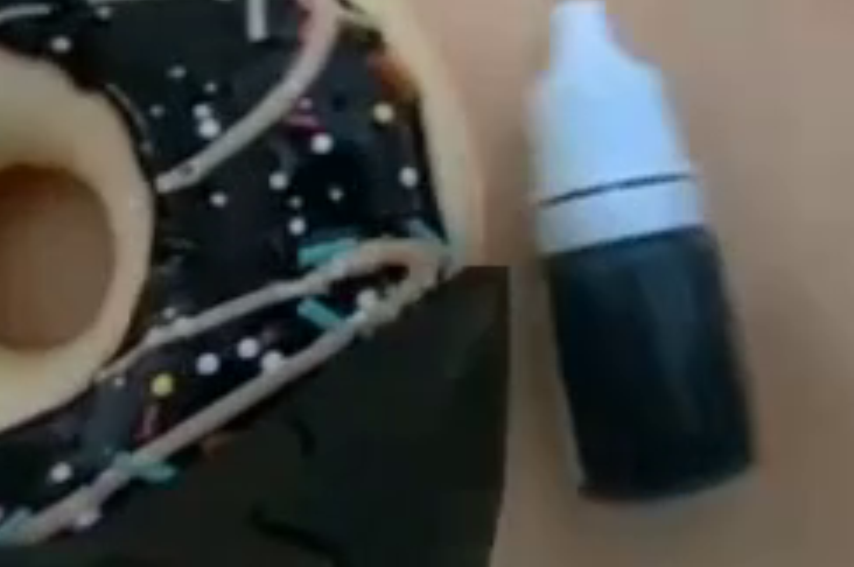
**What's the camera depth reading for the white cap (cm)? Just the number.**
10.9

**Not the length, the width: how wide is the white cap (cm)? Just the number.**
1.4

